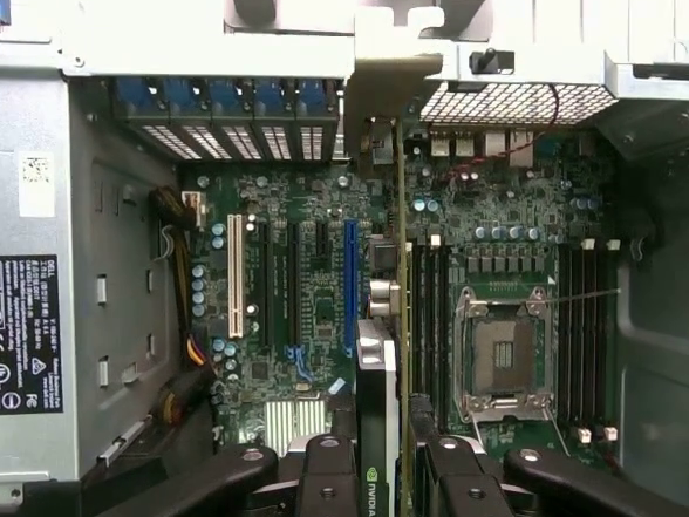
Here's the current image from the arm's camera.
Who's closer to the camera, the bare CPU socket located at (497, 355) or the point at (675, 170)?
the point at (675, 170)

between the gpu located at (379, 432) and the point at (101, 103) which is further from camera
the point at (101, 103)

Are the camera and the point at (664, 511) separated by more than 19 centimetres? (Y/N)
N

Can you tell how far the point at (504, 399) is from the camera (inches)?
13.5 inches

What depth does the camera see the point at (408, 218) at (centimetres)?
34.4 centimetres

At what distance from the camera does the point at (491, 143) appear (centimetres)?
31.7 centimetres

